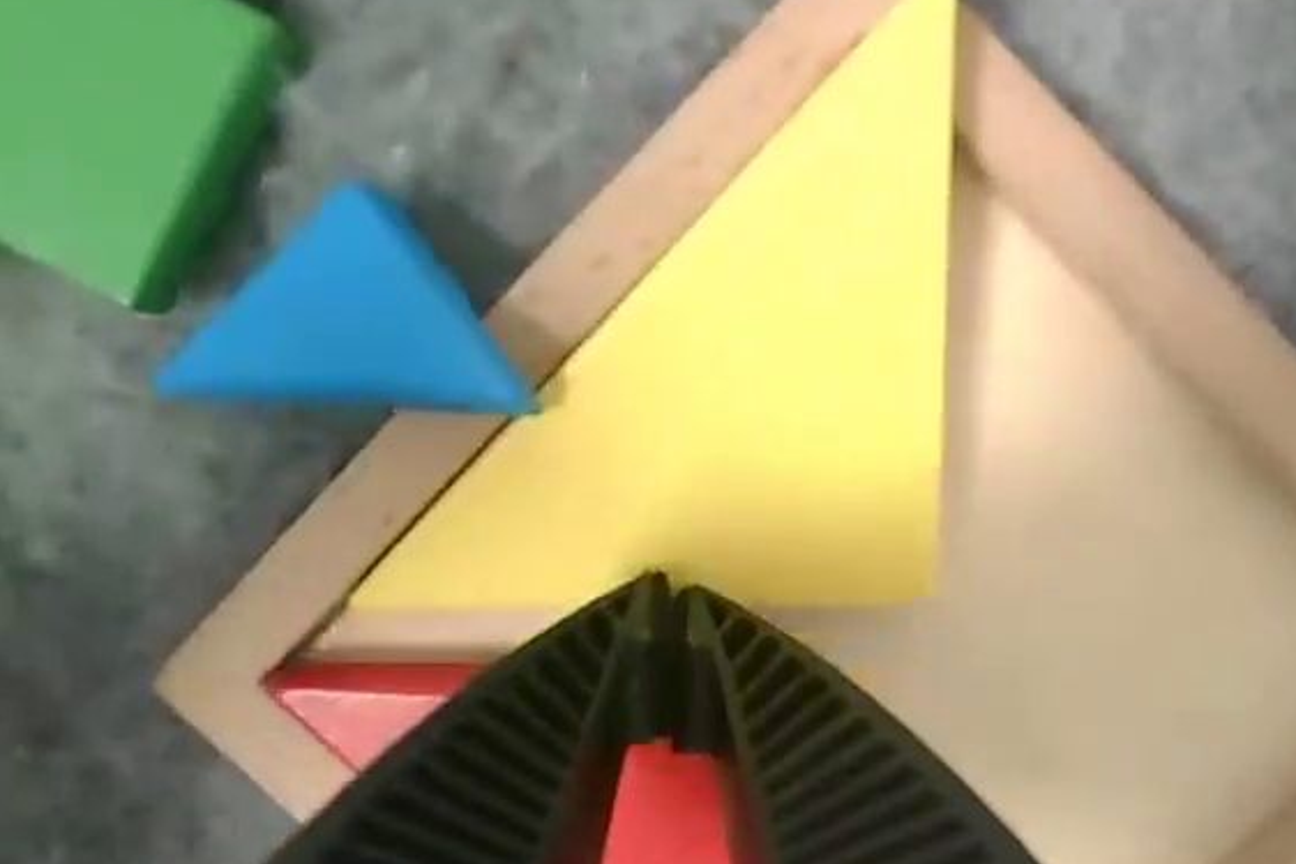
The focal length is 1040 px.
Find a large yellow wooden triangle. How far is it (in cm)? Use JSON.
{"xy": [773, 406], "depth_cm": 11.6}
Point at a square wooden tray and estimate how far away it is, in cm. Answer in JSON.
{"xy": [1191, 392], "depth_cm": 12.2}
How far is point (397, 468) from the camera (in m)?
0.118
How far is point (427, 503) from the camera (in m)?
0.119
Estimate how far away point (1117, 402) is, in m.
0.123
